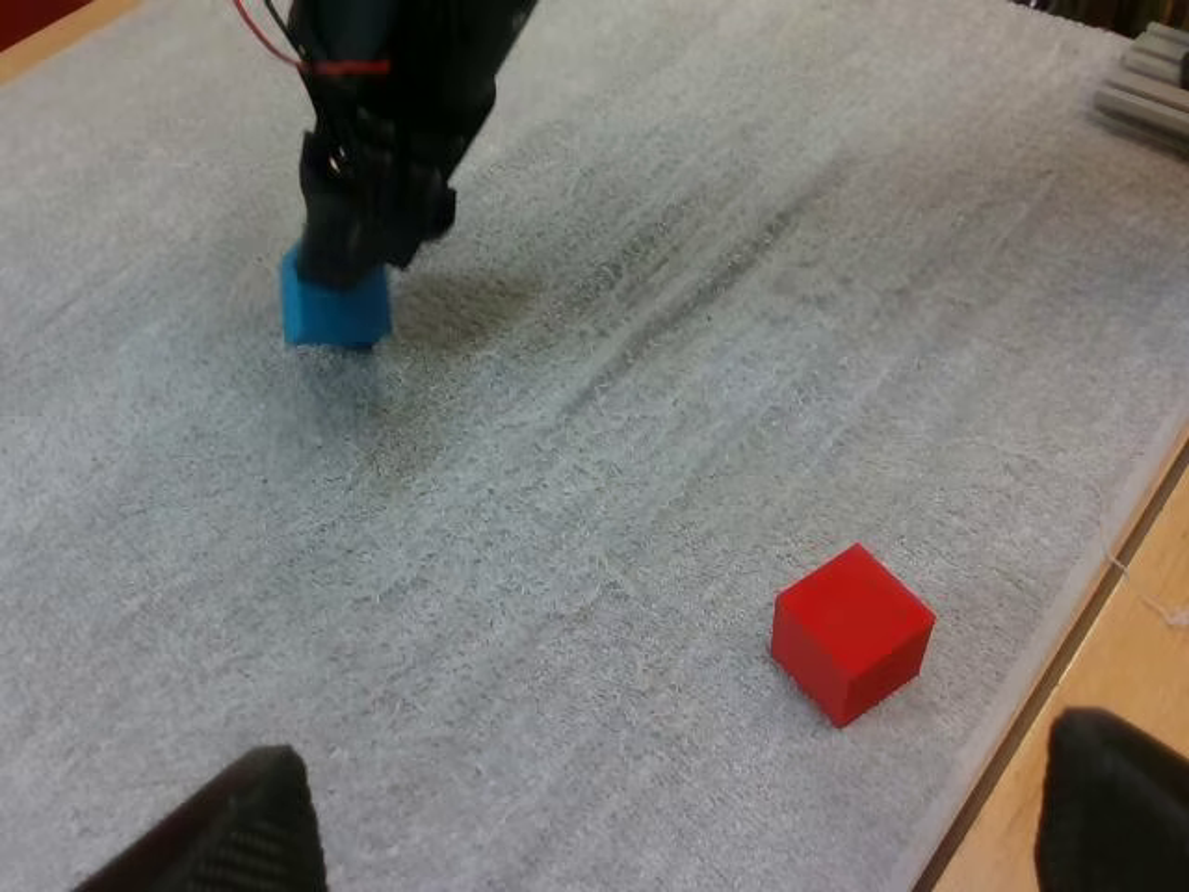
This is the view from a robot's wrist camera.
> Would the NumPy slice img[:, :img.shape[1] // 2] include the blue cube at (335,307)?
Yes.
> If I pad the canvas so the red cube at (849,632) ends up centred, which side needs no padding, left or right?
Left.
